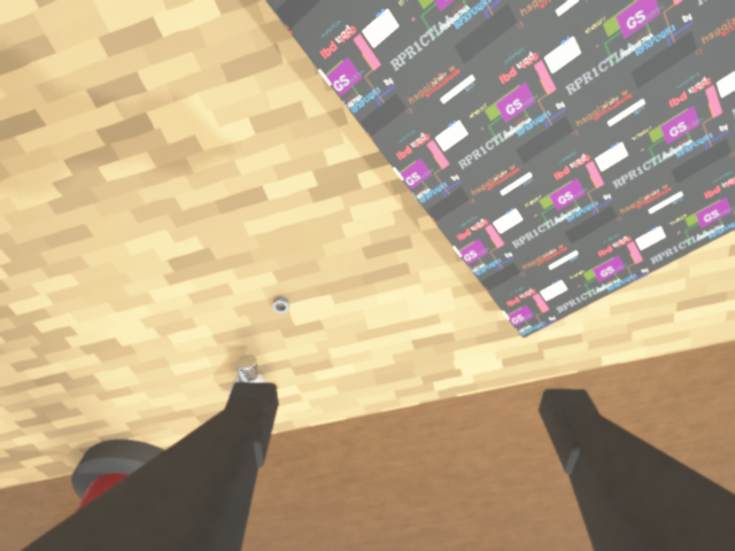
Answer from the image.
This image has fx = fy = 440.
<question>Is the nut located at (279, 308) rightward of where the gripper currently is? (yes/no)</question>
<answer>no</answer>
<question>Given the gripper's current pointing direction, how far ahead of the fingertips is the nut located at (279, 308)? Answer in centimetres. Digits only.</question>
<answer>16.1</answer>
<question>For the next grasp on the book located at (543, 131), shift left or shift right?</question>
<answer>right</answer>
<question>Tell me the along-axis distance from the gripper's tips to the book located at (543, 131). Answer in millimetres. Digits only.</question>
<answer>130</answer>
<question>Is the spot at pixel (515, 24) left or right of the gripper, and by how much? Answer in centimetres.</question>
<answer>right by 4.8</answer>
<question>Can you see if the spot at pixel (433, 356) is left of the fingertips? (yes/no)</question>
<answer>no</answer>
